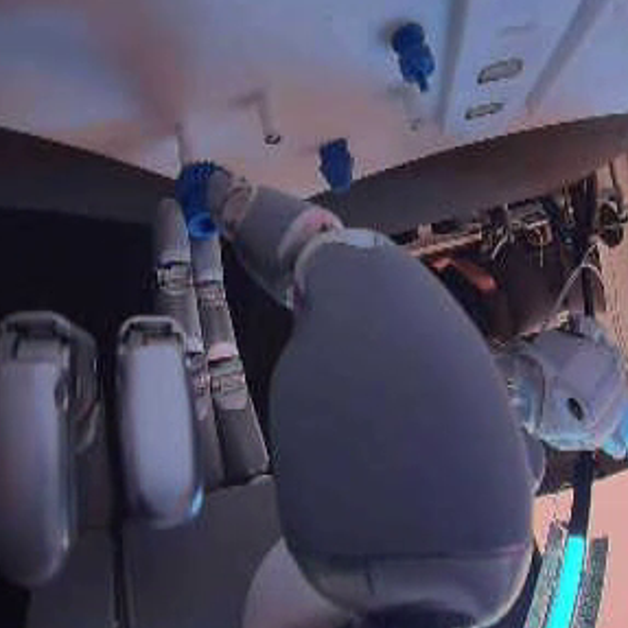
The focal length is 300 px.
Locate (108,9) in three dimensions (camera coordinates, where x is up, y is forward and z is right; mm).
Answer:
(70, 52, -55)

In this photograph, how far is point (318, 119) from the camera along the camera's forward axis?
0.147m

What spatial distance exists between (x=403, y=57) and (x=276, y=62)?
1.98 inches

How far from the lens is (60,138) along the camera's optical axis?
8.7cm

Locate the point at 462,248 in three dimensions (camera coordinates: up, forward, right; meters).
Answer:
(0.273, 1.457, 0.794)

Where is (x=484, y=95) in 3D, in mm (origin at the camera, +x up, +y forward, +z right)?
(94, 131, 96)

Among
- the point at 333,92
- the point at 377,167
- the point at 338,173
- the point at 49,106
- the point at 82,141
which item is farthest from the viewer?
the point at 377,167

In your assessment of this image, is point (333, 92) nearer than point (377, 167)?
Yes

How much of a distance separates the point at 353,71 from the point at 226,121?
2.45 inches

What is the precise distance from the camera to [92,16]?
5.1 cm

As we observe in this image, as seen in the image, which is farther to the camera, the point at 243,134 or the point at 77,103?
the point at 243,134

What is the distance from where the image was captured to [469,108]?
0.144m

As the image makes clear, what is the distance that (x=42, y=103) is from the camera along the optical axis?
66mm

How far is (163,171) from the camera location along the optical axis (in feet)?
0.484

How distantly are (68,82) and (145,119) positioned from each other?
38 mm

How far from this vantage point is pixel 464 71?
0.365 feet

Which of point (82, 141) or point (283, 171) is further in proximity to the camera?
point (283, 171)

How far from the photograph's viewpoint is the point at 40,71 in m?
0.055

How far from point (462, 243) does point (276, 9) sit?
161.0 cm

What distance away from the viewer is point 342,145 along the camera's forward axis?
0.173 metres

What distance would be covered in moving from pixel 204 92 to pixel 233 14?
0.037m

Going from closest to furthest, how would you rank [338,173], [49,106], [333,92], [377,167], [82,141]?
1. [49,106]
2. [82,141]
3. [333,92]
4. [338,173]
5. [377,167]
